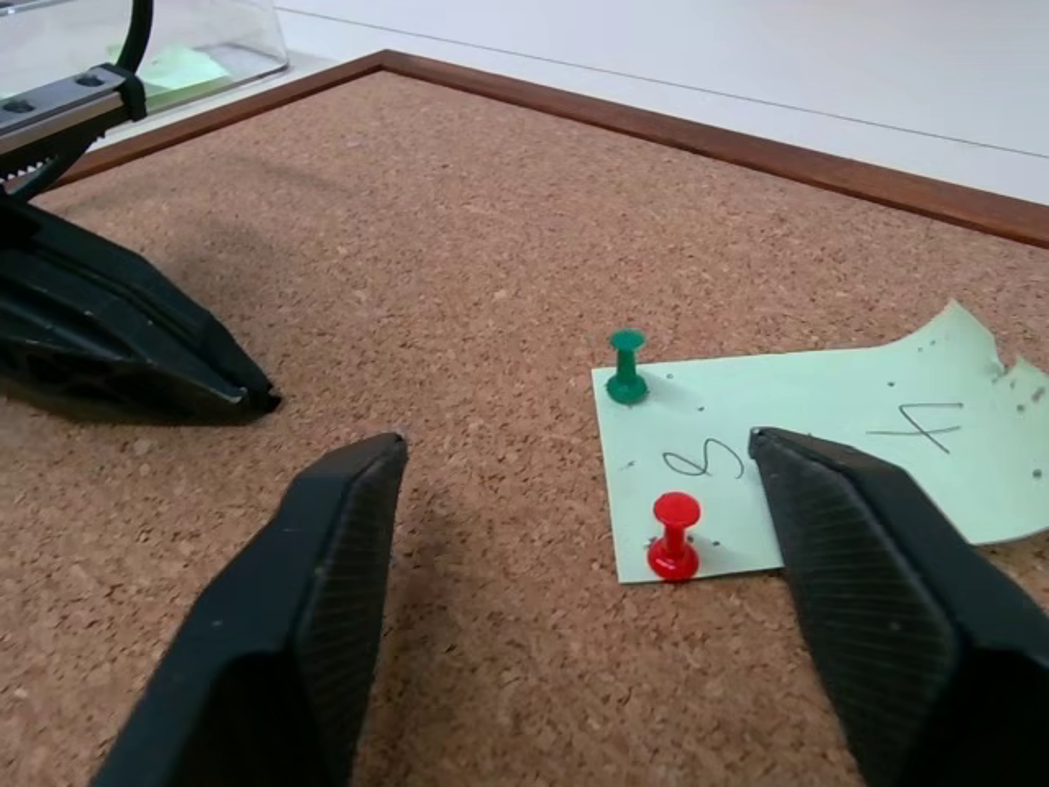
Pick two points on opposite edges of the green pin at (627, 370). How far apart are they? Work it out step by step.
True span ≈ 1.5 cm
Edges: (627, 328), (627, 404)
Span in the image = 404 - 328 = 76 px
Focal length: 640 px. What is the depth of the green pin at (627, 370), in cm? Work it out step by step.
Depth = focal length * true span / span in the image = 640 * 1.5 / 76 = 12.6 cm
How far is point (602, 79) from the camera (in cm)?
29.0
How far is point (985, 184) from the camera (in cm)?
19.6
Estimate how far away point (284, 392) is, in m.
0.136
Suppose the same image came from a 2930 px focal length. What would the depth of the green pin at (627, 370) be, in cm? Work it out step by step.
Depth = focal length * true span / span in the image = 2930 * 1.5 / 76 = 57.8 cm
